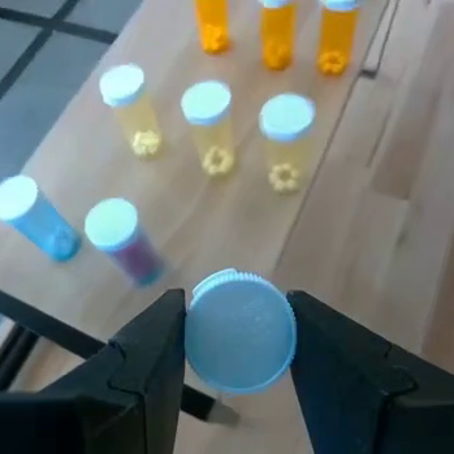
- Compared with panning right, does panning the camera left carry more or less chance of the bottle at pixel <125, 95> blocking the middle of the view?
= more
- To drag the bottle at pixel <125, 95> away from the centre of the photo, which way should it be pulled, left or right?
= left
